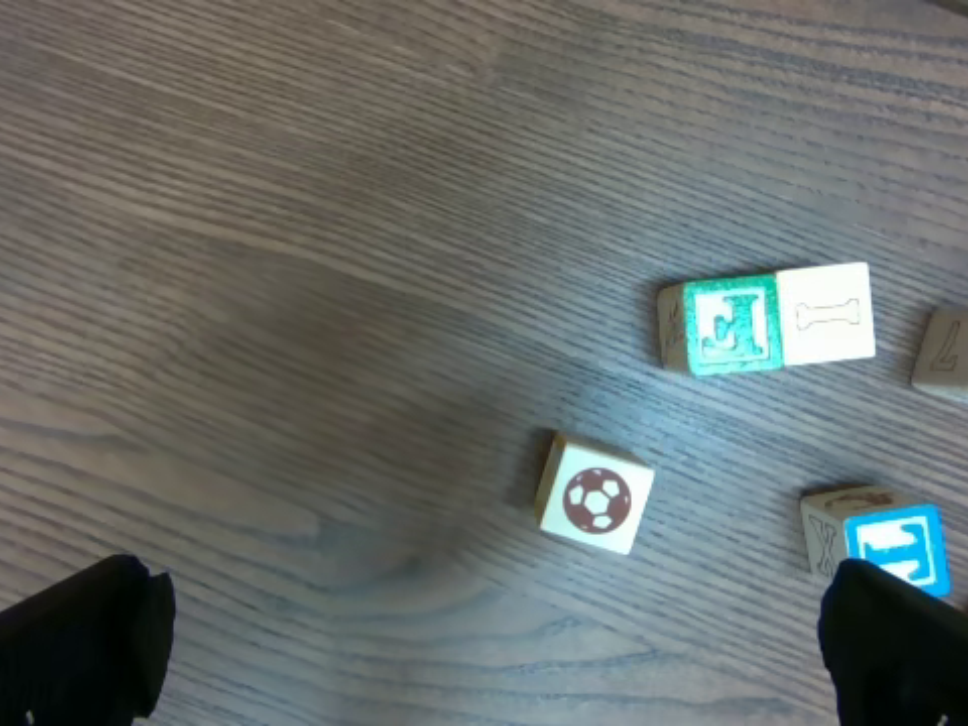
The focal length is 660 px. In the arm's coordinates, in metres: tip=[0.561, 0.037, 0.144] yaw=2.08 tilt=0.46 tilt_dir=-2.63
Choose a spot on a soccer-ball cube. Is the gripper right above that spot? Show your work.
Soccer-ball cube: at (591, 497)
Going straight down, the gripper lands at: (468, 457)
Gap right in the picture ≈ 0.040 m
Gap up in the picture ≈ -0.008 m
Picture right, in the arm's axes = (cos(yaw), sin(yaw)) = (cos(2.08), sin(2.08)) = (-0.487, 0.873)
Picture up, in the arm's axes = (-sin(yaw), cos(yaw)) = (-0.873, -0.487)
Move = gap right × picture right + gap up × picture up = 0.040 × (-0.487, 0.873) + (-0.008) × (-0.873, -0.487) = (-0.012, 0.039) m
Target = tip + move = (0.561, 0.037) + (-0.012, 0.039) = (0.549, 0.076) m
Distance to move = √((-0.012)² + 0.039²) = 0.041 m
Lined up (within 0.02 m)? 0.041 ≥ 0.02, so no
